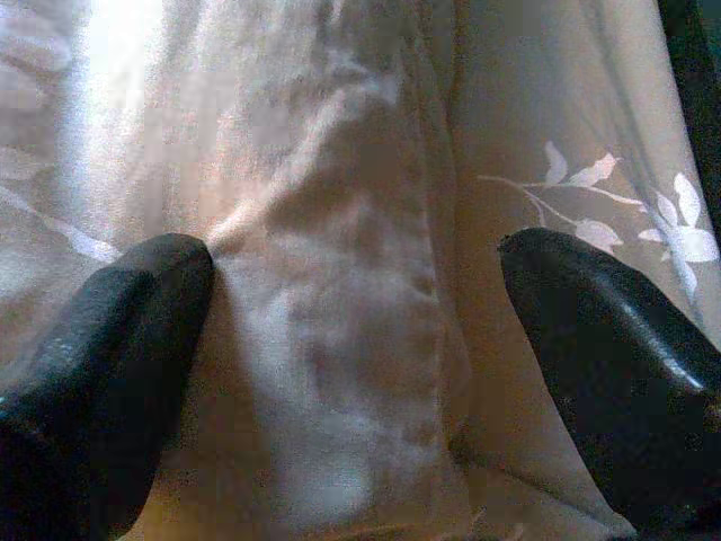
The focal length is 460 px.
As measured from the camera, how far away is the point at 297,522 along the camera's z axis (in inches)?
3.06

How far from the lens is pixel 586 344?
0.238 feet

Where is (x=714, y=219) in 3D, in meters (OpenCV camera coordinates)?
(0.174, -0.024, 0.220)

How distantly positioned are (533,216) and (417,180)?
11.8 cm

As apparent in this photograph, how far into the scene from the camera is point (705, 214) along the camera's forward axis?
219 millimetres

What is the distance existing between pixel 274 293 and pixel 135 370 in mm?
33

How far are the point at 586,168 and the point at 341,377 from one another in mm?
194

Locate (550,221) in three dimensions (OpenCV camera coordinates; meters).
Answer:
(0.091, -0.022, 0.217)

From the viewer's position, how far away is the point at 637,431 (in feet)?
0.210

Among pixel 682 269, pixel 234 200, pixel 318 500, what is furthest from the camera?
pixel 682 269

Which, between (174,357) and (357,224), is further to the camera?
(357,224)

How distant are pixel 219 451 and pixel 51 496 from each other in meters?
0.031

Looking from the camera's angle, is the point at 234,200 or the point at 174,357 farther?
the point at 234,200

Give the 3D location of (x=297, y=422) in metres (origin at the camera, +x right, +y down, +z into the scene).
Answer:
(-0.011, 0.028, 0.083)

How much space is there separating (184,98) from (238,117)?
1.7 centimetres

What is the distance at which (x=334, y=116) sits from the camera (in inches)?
4.13

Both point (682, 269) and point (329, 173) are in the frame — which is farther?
point (682, 269)

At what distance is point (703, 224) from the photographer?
0.715ft

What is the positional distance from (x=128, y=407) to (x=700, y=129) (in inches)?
10.81

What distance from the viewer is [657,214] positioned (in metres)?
0.220

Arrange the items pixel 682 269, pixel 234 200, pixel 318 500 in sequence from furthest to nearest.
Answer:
pixel 682 269 → pixel 234 200 → pixel 318 500

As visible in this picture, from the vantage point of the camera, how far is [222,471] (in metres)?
0.081

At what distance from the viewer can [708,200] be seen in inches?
8.72
